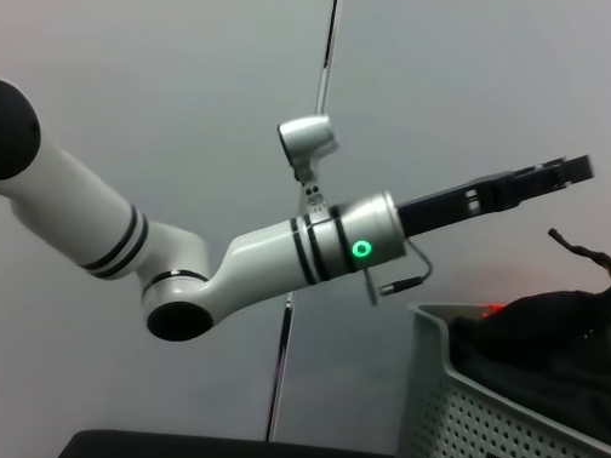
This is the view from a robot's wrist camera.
<question>Estimate the distance between the camera and the spot at pixel x=173, y=264. [metres] Answer in JSON.</question>
<answer>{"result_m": 0.537}</answer>
<question>Pick the nearer of the towel at x=577, y=349 and the spot at pixel x=75, y=330. Answer in JSON.</question>
<answer>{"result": "towel at x=577, y=349"}</answer>
<question>Depth reading at the spot at pixel x=552, y=79 in metres? Answer in JSON.</question>
<answer>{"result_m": 0.775}</answer>
<question>Depth reading at the spot at pixel x=64, y=229 in metres? Answer in JSON.</question>
<answer>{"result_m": 0.483}</answer>
<question>I'm checking: the spot at pixel x=438, y=417 further than 0.3 meters from the camera? Answer in JSON.</question>
<answer>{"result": true}</answer>
<question>Less than 0.3 meters between the lens and the spot at pixel x=582, y=224? Answer in JSON.</question>
<answer>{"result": false}</answer>
<question>From the towel at x=577, y=349, how far is the spot at pixel x=552, y=79 in metres? Answer in JSON.</question>
<answer>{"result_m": 0.331}</answer>
